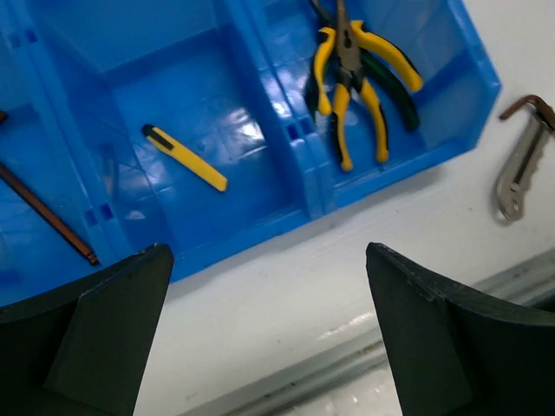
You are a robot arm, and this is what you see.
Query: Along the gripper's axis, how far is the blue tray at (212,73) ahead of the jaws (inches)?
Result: ~9.8 inches
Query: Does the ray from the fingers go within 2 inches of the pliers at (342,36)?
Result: no
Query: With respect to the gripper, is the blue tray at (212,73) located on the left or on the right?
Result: left
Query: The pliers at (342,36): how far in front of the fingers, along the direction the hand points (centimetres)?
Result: ~24.3 centimetres
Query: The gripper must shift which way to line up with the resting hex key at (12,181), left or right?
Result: left
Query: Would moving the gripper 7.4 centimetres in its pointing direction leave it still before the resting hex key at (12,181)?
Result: yes
